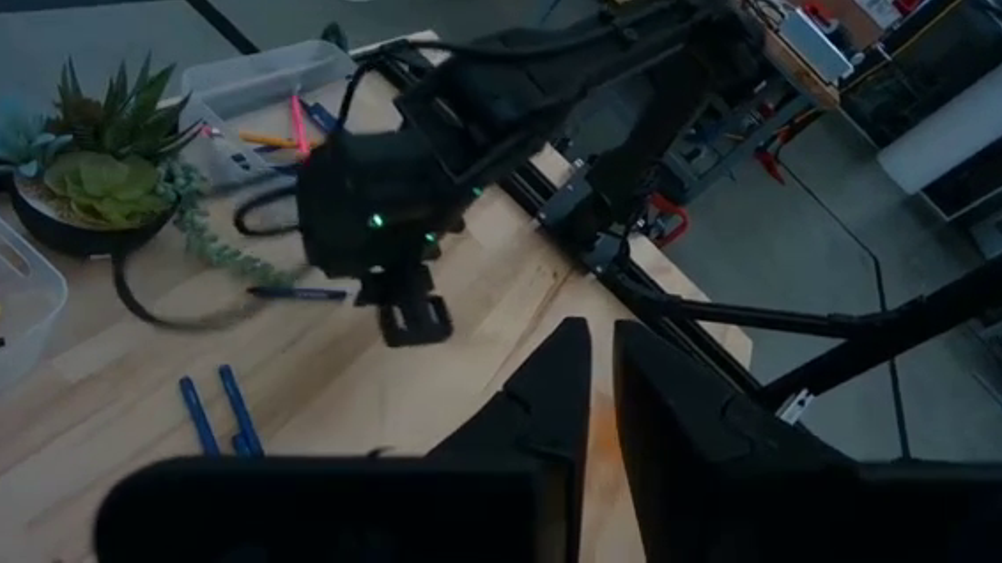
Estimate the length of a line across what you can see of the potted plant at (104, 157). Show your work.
Actual size ≈ 13.4 cm
Endpoints: (76, 254), (127, 79)
Size in pixels = √((127 − 76)² + (254 − 79)²) = 182 px
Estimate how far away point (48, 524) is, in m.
0.339
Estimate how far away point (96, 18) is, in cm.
163.1
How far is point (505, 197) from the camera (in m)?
0.805
